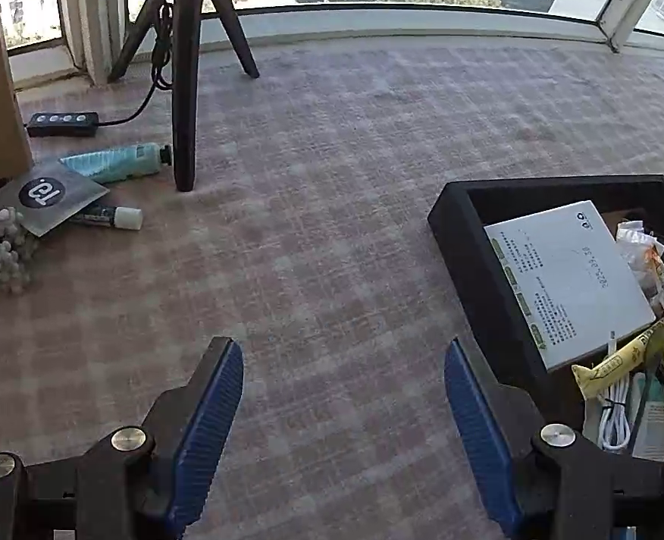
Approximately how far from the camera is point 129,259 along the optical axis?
12.12 inches

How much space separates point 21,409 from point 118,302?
0.101 metres

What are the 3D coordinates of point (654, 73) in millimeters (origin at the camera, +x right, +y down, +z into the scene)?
(669, -389, 732)

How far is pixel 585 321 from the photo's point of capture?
0.992 feet

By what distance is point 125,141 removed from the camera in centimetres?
35.9

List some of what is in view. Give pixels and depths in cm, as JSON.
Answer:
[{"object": "black container", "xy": [452, 218], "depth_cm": 34.5}, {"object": "grey pouch", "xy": [47, 196], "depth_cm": 29.1}, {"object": "controller", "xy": [62, 124], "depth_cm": 33.9}, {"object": "white box", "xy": [570, 287], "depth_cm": 31.6}, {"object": "black tripod", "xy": [187, 89], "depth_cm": 30.7}, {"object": "tube", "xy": [119, 163], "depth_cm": 32.9}]

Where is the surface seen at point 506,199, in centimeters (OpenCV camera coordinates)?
(14.5, -5.7, 36.6)

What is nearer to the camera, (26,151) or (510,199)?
(26,151)

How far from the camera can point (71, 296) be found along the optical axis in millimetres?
284

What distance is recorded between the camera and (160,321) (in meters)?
0.292

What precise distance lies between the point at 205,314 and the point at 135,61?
285 millimetres

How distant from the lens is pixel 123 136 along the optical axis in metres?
0.361

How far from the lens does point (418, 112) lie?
0.456 metres

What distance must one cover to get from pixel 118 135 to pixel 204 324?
19.0 cm

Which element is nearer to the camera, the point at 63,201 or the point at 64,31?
the point at 63,201

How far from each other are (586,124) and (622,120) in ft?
0.335

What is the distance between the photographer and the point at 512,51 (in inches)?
23.08

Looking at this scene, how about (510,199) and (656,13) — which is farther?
(656,13)
